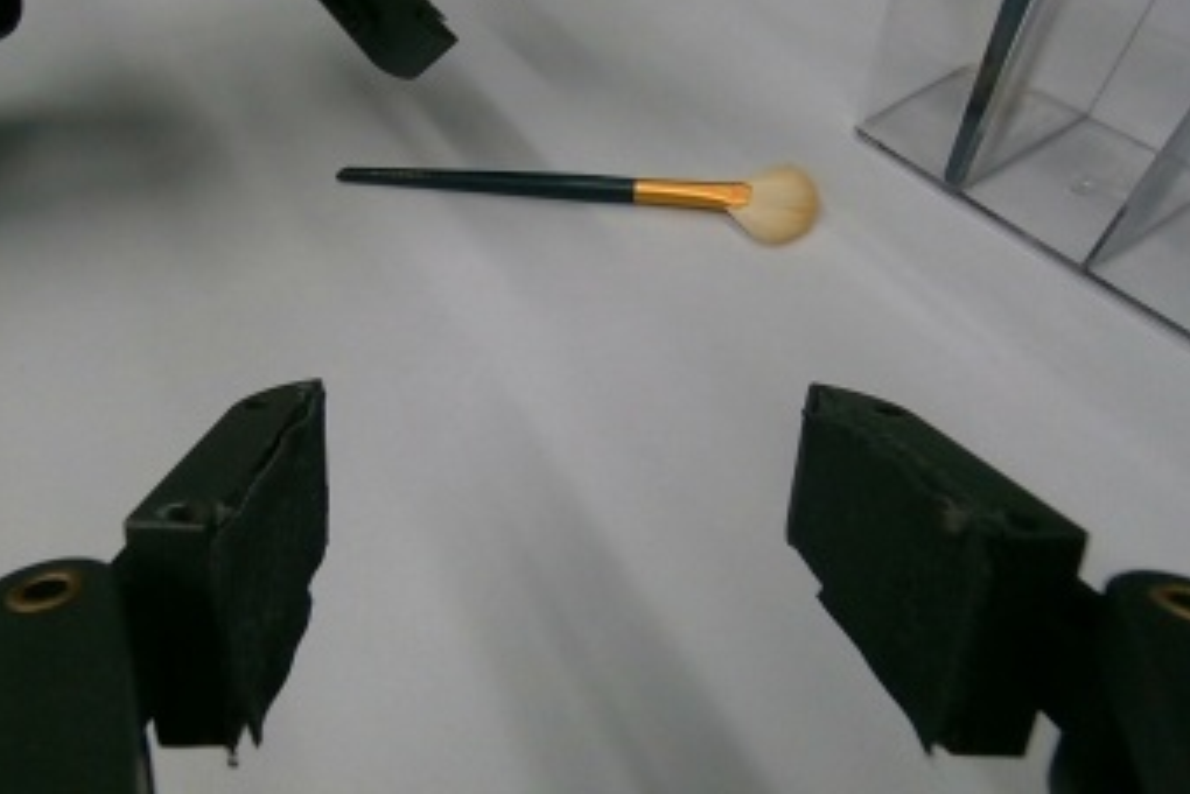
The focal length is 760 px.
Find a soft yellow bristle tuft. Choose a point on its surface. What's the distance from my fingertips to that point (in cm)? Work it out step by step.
Where the fingertips would meet: at (545, 418), depth ≈ 11.2 cm
Soft yellow bristle tuft: at (778, 218), depth ≈ 22.8 cm
Forward = object depth - fingertip depth = 22.8 - 11.2 = 11.6 cm
Right of the fingertips ≈ 7.9 cm
Down from the fingertips ≈ -5.3 cm
Straight-line distance = √(forward² + right² + down²) = √(11.6² + 7.9² + (-5.3)²) = 15.0 cm
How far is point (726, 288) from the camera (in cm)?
22.2
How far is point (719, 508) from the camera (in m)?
0.183
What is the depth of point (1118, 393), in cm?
18.4
